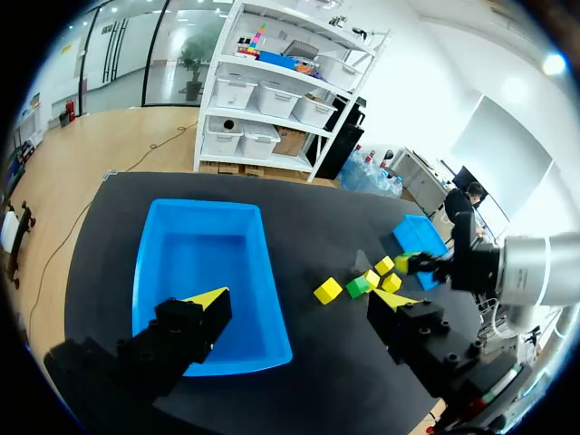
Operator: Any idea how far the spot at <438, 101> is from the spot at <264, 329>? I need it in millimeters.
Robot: 3156 millimeters
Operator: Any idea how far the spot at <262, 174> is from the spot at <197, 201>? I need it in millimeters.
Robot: 1456 millimeters
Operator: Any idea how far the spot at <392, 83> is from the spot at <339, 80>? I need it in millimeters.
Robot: 1024 millimeters
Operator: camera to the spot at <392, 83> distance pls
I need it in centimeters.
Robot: 159 centimeters
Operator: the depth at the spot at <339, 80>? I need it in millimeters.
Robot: 1162 millimeters
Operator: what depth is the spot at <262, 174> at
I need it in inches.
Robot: 65 inches
